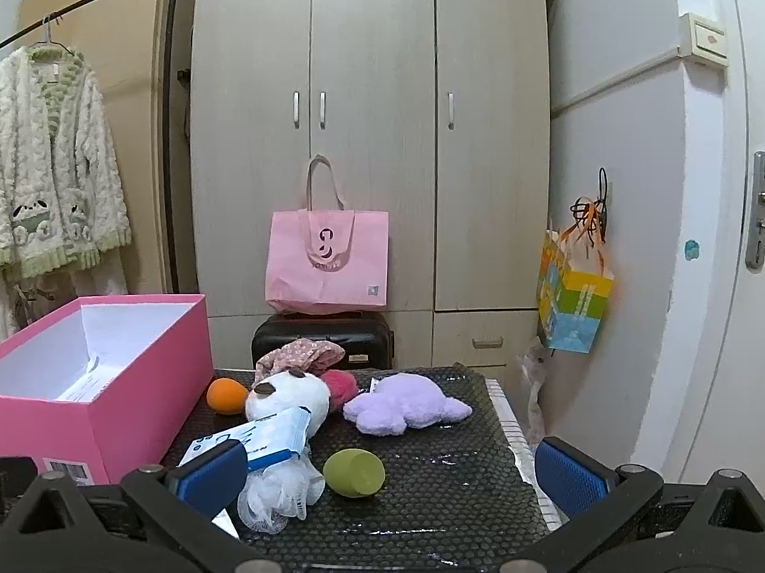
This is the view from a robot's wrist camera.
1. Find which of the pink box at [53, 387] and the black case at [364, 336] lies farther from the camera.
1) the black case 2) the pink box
1) the black case
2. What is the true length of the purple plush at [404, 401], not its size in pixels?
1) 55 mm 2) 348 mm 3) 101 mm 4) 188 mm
3) 101 mm
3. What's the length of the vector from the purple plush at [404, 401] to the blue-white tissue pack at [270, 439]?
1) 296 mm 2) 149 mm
2) 149 mm
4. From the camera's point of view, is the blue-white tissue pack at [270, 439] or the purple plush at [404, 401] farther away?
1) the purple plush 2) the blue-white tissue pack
1) the purple plush
